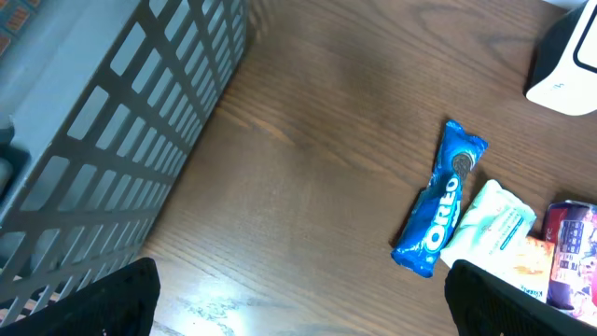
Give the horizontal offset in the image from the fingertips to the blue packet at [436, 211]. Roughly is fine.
Looks like 15 centimetres right.

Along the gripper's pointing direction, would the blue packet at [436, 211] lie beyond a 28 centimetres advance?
No

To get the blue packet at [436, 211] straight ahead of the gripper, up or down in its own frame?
Shift down.

